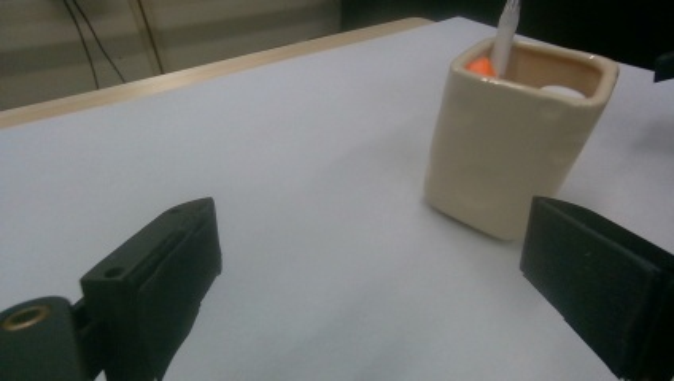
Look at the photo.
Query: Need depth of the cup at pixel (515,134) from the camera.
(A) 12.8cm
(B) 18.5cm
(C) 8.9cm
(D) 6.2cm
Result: (B) 18.5cm
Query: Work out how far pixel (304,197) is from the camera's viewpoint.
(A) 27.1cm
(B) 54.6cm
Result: (A) 27.1cm
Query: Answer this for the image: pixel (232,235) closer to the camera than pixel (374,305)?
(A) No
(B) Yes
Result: (A) No
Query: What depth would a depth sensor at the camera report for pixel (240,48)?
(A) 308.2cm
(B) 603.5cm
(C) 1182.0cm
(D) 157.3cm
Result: (D) 157.3cm
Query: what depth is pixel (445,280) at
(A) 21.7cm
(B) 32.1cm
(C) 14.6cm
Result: (A) 21.7cm
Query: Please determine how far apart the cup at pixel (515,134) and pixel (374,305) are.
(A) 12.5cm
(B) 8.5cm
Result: (A) 12.5cm
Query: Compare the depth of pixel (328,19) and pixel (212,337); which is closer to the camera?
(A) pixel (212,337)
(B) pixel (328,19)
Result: (A) pixel (212,337)
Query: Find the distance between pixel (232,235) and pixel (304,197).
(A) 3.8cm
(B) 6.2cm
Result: (B) 6.2cm
